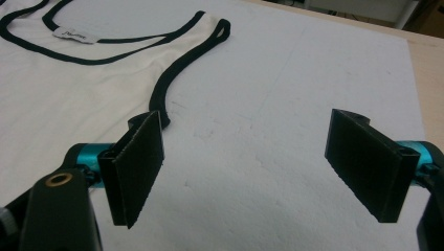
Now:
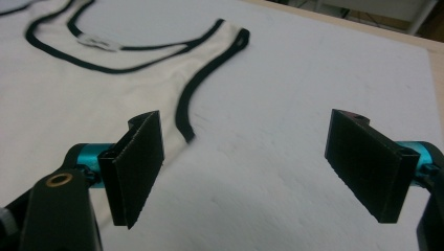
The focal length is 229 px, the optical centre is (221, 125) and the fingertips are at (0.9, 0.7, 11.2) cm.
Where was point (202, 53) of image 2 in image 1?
[182, 43]
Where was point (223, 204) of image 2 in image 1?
[197, 188]
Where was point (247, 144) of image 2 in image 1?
[225, 129]
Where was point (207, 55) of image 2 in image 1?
[187, 46]
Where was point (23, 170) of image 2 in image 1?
out of view
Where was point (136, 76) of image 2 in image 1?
[112, 67]
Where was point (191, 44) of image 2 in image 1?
[170, 35]
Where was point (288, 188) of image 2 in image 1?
[266, 171]
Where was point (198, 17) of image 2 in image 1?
[179, 10]
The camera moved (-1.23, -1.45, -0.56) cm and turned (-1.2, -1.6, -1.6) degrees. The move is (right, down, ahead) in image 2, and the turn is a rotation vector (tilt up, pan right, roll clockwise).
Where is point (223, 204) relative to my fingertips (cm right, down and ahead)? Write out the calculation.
Match in image 1: (197, 188)
Lens distortion: small
Corrected for the turn = (197, 188) rotated by (1.2, 1.6, 1.6) degrees = (202, 182)
Shift in y = 182 − 204 = -22 px
Pixels from centre = 182 − 125 = 57 px
Depth = (focal length × move down − pixels from centre × move ahead) ÷ shift = (229 × (-1.45) − 57 × (-0.56)) ÷ (-22) = (-332.05 − (-31.92)) ÷ (-22) = -300.13 ÷ (-22) = 13.6 cm
Right of the camera = (x − centre x) × depth ÷ focal length = (223 − 221) × 13.6 ÷ 229 = 0.1 cm
Down from the camera = (y − centre y) × depth ÷ focal length = (204 − 125) × 13.6 ÷ 229 = 4.7 cm
Offset = (right, down, depth) − fingertips = (0.1, 4.7, 13.6) − (0.9, 0.7, 11.2) = (-0.8, 4.0, 2.4) cm
Between the fingers? no
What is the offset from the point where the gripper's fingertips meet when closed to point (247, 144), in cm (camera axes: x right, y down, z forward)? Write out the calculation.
Match in image 1: (225, 129)
Lens distortion: small
Corrected for the turn = (225, 129) rotated by (1.2, 1.6, 1.6) degrees = (231, 124)
Shift in y = 124 − 144 = -20 px
Pixels from centre = 124 − 125 = -1 px
Depth = (focal length × move down − pixels from centre × move ahead) ÷ shift = (229 × (-1.45) − (-1) × (-0.56)) ÷ (-20) = (-332.05 − 0.56) ÷ (-20) = -332.61 ÷ (-20) = 16.6 cm
Right of the camera = (x − centre x) × depth ÷ focal length = (247 − 221) × 16.6 ÷ 229 = 1.9 cm
Down from the camera = (y − centre y) × depth ÷ focal length = (144 − 125) × 16.6 ÷ 229 = 1.4 cm
Offset = (right, down, depth) − fingertips = (1.9, 1.4, 16.6) − (0.9, 0.7, 11.2) = (1.0, 0.7, 5.4) cm
Between the fingers? no
